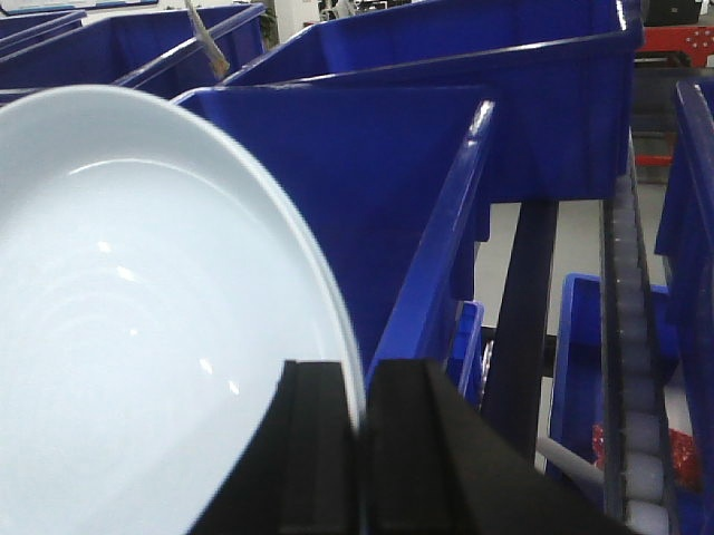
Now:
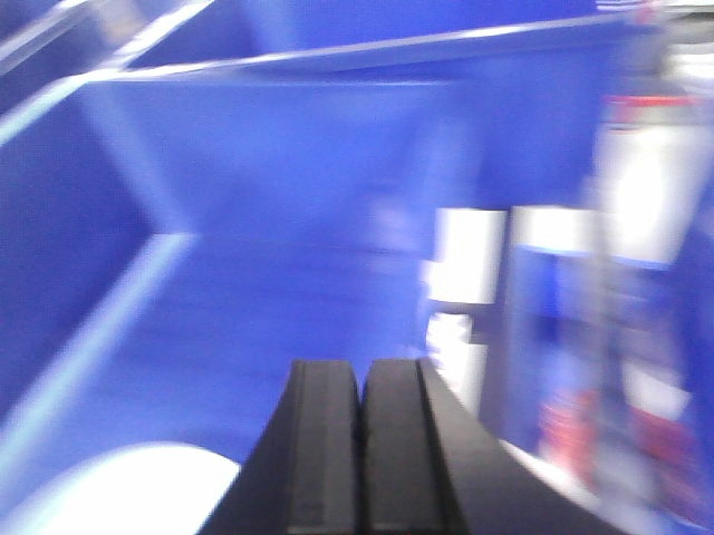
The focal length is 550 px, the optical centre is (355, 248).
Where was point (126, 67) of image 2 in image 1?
[228, 84]
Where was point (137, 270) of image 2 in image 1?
hidden
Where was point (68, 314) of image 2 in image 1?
hidden
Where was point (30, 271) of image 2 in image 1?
hidden
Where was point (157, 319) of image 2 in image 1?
hidden
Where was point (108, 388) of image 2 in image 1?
hidden
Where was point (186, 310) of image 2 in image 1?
hidden
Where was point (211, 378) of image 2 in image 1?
hidden
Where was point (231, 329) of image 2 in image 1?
hidden
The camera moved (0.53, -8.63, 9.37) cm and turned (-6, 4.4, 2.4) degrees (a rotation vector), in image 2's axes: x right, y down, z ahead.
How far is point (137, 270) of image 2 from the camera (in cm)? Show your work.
In image 1: hidden, so can't triangulate
Estimated depth ≈ 54.2 cm
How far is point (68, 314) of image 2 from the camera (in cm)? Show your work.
In image 1: hidden, so can't triangulate
Estimated depth ≈ 49.8 cm
